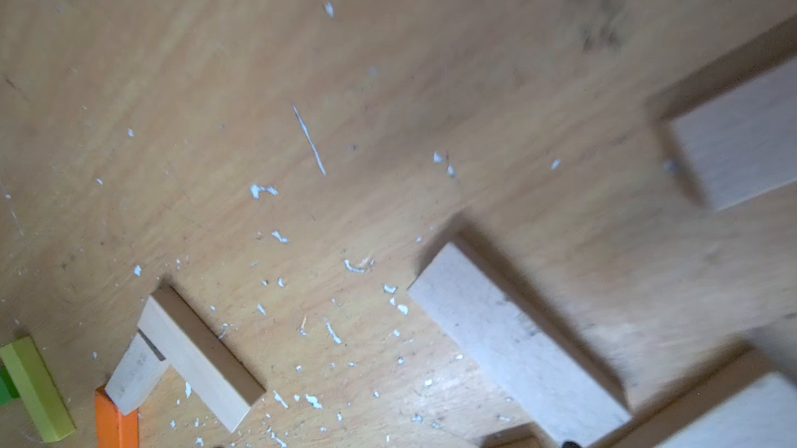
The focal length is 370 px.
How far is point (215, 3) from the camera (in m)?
0.168
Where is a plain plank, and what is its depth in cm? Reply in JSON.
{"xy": [791, 139], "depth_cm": 9.7}
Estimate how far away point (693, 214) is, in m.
0.120
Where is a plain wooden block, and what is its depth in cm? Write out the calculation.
Location: (524, 356)
Edge pixels: (492, 379), (542, 326)
Size in pixels = √((542 − 492)² + (379 − 326)²) = 73 px
True size ≈ 2.8 cm
Depth = focal length × true size / size in pixels = 370 × 2.8 / 73 = 14.2 cm
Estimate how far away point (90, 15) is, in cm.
20.0
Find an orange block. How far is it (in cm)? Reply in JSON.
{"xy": [117, 428], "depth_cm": 27.7}
